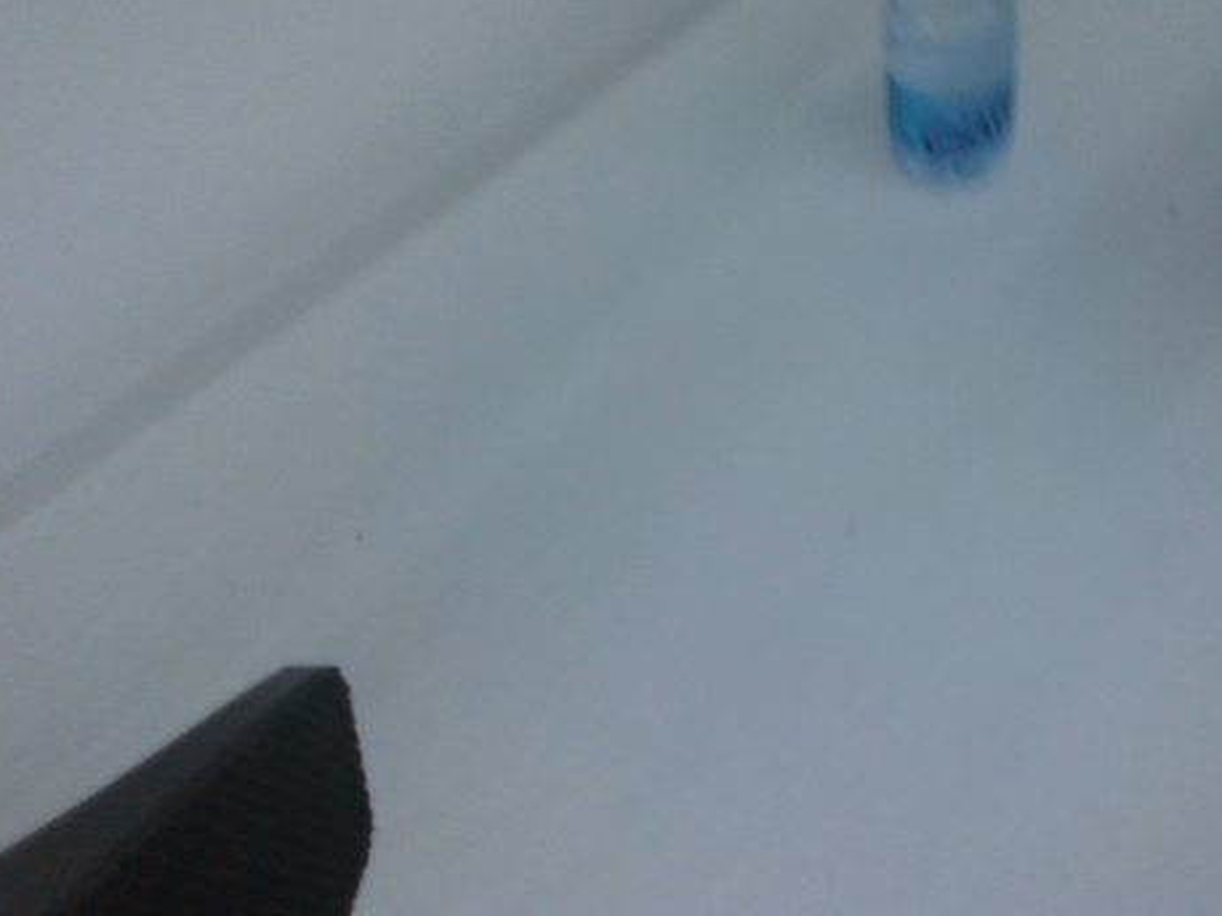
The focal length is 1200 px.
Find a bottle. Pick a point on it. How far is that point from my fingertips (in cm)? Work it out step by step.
Where the fingertips would meet: at (821, 750), depth ≈ 11.9 cm
Bottle: at (959, 134), depth ≈ 58.9 cm
Forward = object depth − fingertip depth = 58.9 − 11.9 = 47.0 cm
Right of the fingertips ≈ 8.3 cm
Down from the fingertips ≈ -17.9 cm
Straight-line distance = √(forward² + right² + down²) = √(47.0² + 8.3² + (-17.9)²) = 51.0 cm
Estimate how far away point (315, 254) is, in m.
0.681
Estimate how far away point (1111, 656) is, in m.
0.461
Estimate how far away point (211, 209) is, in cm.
62.0
